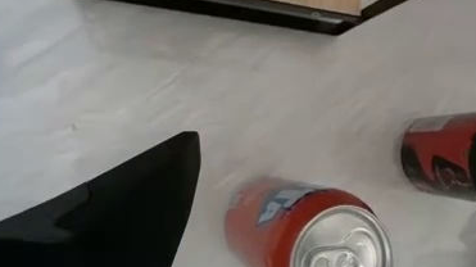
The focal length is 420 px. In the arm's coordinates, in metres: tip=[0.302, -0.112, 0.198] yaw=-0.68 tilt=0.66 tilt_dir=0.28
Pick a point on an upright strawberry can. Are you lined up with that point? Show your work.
Upright strawberry can: at (308, 252)
Spot straight below the gripper: (193, 150)
Error right in the image ≈ 0.029 m
Error up in the image ≈ -0.044 m
Image right, in the arm's axes = (cos(yaw), sin(yaw)) = (cos(-0.68), sin(-0.68)) = (0.778, -0.629)
Image up, in the arm's axes = (-sin(yaw), cos(yaw)) = (0.629, 0.778)
Move = error right · image right + error up · image up = 0.029 · (0.778, -0.629) + (-0.044) · (0.629, 0.778) = (-0.005, -0.052) m
Target = tip + move = (0.302, -0.112) + (-0.005, -0.052) = (0.297, -0.164) m
Distance to move = √((-0.005)² + (-0.052)²) = 0.052 m
Lined up (within 0.02 m)? 0.052 ≥ 0.02, so no
